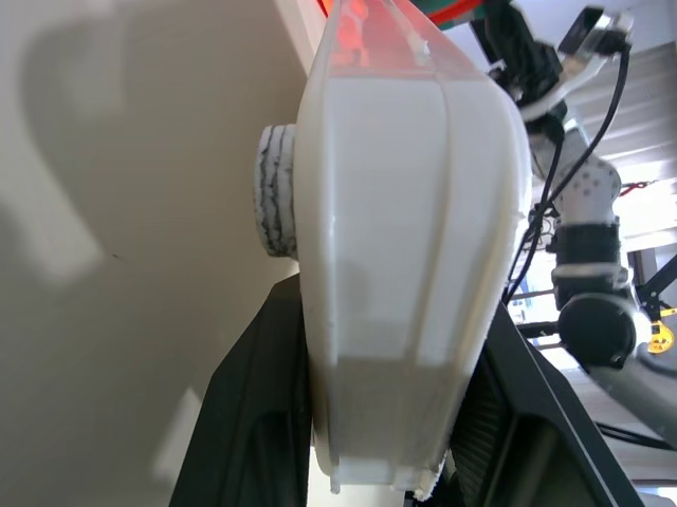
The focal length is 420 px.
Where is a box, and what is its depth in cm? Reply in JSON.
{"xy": [406, 243], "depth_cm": 5.3}
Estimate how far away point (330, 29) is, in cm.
7.6
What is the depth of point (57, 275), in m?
0.07
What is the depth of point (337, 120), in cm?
5.2
